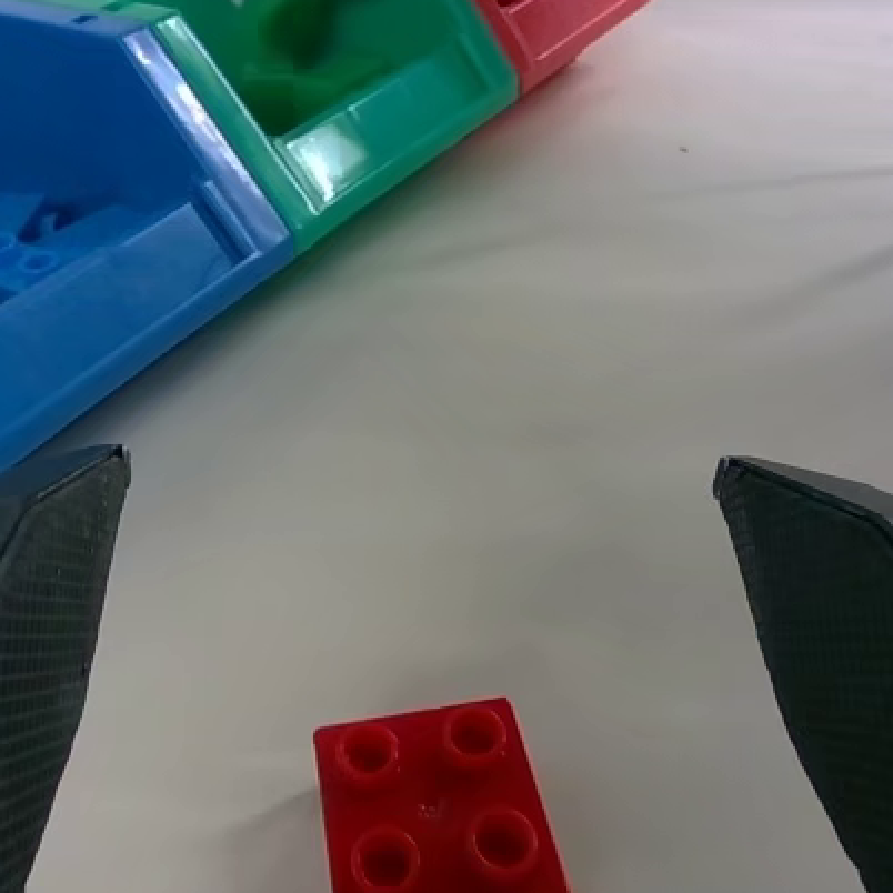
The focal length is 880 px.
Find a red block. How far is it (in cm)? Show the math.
Pixel: (440, 823)
Opposite edges: (327, 853), (547, 822)
Span in pixels = sqrt((547 - 327)^2 + (853 - 822)^2) = 222 px
Real span ≈ 3.0 cm
Distance = focal length * real span / span in pixels = 880 * 3.0 / 222 = 11.9 cm
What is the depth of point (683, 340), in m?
0.24
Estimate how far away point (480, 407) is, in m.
0.22
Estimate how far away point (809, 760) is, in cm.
8.4
